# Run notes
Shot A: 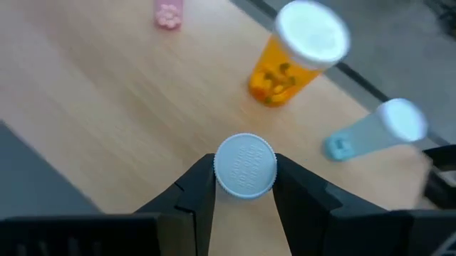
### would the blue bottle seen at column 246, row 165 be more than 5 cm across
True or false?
False.

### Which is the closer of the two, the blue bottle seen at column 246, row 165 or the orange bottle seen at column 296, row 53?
The blue bottle.

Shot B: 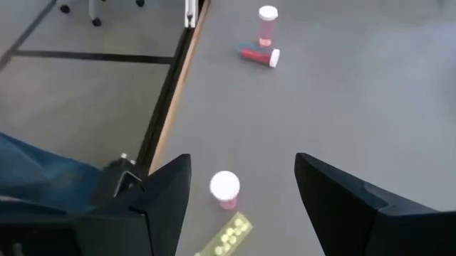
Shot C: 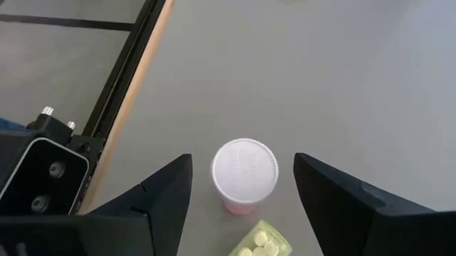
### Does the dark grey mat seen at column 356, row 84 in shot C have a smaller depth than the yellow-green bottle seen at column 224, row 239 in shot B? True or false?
True.

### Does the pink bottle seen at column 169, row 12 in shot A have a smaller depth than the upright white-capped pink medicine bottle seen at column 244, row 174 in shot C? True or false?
False.

